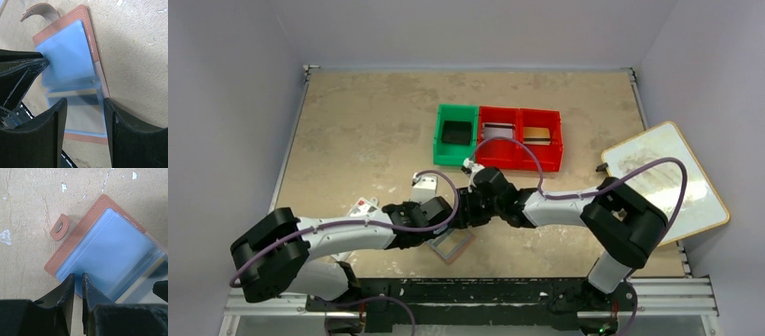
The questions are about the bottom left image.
* **the reddish-brown card holder near (77, 233) camera depth:** 0.146 m
* **the point at (114, 203) camera depth:** 0.138 m
* **the point at (126, 281) depth value:** 0.146 m
* **depth order the point at (18, 255) vs the point at (85, 173) - farther:** the point at (18, 255)
